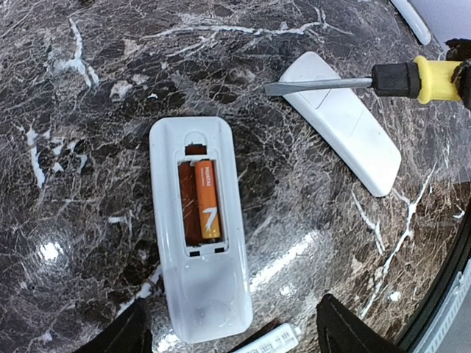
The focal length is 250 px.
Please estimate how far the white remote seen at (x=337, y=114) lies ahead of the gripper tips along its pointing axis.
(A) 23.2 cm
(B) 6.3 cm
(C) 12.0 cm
(C) 12.0 cm
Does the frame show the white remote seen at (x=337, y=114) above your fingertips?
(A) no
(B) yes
(B) yes
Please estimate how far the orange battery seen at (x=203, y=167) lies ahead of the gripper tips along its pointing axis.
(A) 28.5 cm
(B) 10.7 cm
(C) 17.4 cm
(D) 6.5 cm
(D) 6.5 cm
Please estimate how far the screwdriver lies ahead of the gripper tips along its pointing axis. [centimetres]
1.5 cm
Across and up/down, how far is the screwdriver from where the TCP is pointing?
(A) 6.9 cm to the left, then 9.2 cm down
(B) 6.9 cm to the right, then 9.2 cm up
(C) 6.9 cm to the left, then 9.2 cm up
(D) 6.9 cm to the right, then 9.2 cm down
(B) 6.9 cm to the right, then 9.2 cm up
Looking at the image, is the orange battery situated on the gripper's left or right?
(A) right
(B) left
(B) left
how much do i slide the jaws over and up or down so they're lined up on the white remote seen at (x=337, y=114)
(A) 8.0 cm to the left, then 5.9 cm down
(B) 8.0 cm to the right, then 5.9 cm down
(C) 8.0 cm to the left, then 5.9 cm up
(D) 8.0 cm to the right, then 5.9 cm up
(D) 8.0 cm to the right, then 5.9 cm up
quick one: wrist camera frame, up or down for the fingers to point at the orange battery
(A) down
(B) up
(B) up
